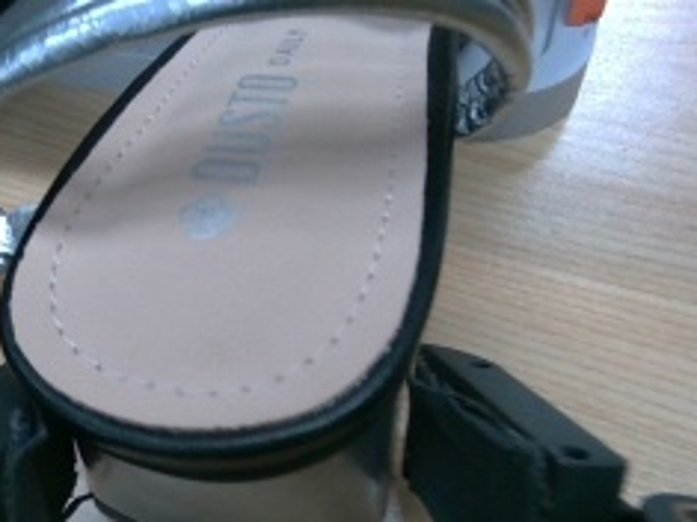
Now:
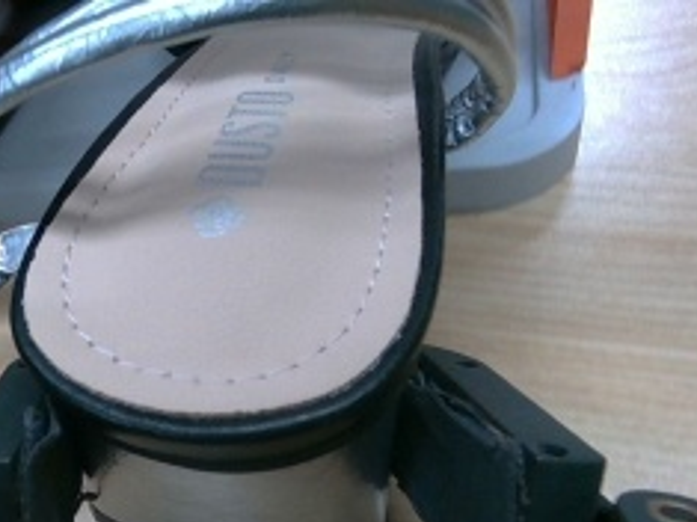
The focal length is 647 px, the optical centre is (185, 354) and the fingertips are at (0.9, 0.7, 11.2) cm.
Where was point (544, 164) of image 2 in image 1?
[542, 103]
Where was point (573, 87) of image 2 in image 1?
[586, 35]
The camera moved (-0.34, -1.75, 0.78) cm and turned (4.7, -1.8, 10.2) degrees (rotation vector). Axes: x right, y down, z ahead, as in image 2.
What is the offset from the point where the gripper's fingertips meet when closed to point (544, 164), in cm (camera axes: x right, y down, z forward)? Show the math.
In image 1: (542, 103)
Lens distortion: small
With the camera's turn undone = (542, 103) rotated by (-4.7, 1.8, -10.2) degrees = (512, 99)
Shift in y = 99 - 164 = -65 px
Pixels from centre = 99 - 354 = -255 px
Depth = (focal length * move down - pixels from centre * move ahead) / shift = (647 * (-1.75) - (-255) * 0.78) / (-65) = (-1132.25 - (-198.9)) / (-65) = -933.35 / (-65) = 14.4 cm
Right of the camera = (x - centre x) * depth / focal length = (544 - 185) * 14.4 / 647 = 8.0 cm
Down from the camera = (y - centre y) * depth / focal length = (164 - 354) * 14.4 / 647 = -4.2 cm
Offset = (right, down, depth) - fingertips = (8.0, -4.2, 14.4) - (0.9, 0.7, 11.2) = (7.1, -4.9, 3.2) cm
Would the fingertips close on that exact spot? no
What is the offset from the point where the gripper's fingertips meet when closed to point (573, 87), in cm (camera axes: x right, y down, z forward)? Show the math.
In image 1: (586, 35)
Lens distortion: small
With the camera's turn undone = (586, 35) rotated by (-4.7, 1.8, -10.2) degrees = (540, 28)
Shift in y = 28 - 87 = -59 px
Pixels from centre = 28 - 354 = -326 px
Depth = (focal length * move down - pixels from centre * move ahead) / shift = (647 * (-1.75) - (-326) * 0.78) / (-59) = (-1132.25 - (-254.28)) / (-59) = -877.97 / (-59) = 14.9 cm
Right of the camera ≈ 9.1 cm
Down from the camera ≈ -6.2 cm
Offset = (right, down, depth) - fingertips = (9.1, -6.2, 14.9) - (0.9, 0.7, 11.2) = (8.2, -6.9, 3.7) cm
Would the fingertips close on that exact spot? no
